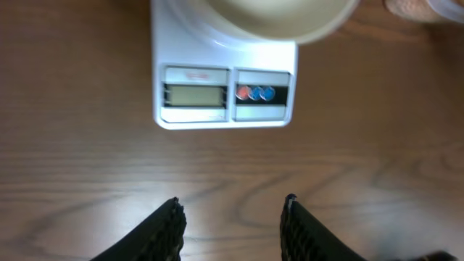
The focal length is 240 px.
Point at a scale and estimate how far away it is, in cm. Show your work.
Location: (225, 76)
Edge pixels: (153, 64), (296, 64)
Size in pixels = 296 − 153 = 143 px
Actual size ≈ 15.3 cm
Distance from the camera = focal length × actual size / size in pixels = 240 × 15.3 / 143 = 25.7 cm
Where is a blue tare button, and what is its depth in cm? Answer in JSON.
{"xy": [268, 93], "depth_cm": 26.1}
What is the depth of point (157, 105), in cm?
22.4
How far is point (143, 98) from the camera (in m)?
0.234
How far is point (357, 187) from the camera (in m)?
0.356
